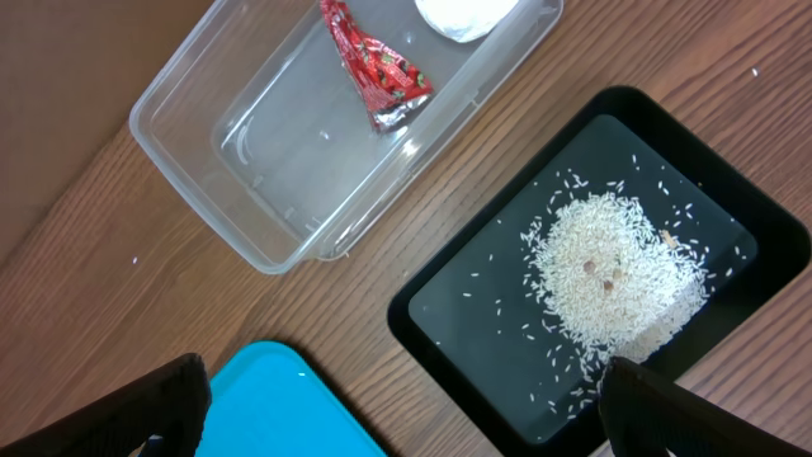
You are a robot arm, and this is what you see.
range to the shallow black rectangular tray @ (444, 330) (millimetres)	370
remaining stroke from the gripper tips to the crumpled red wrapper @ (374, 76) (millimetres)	317
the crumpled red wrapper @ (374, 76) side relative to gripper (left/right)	left
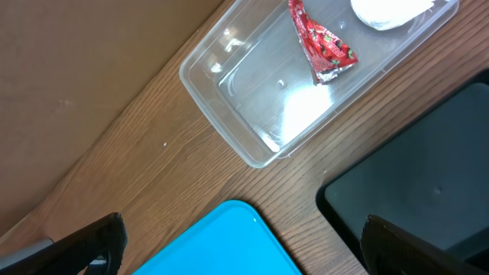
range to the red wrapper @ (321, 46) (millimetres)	366
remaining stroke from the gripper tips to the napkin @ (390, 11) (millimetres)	294
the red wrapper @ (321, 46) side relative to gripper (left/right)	right
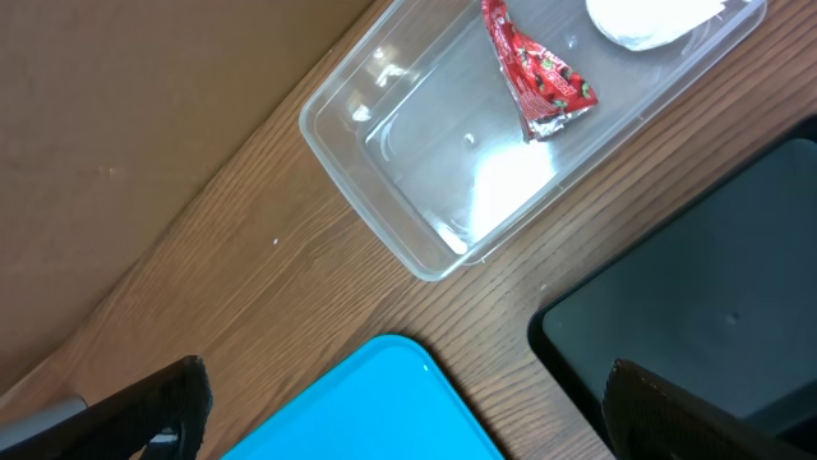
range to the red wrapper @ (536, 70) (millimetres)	367
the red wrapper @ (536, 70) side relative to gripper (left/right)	right
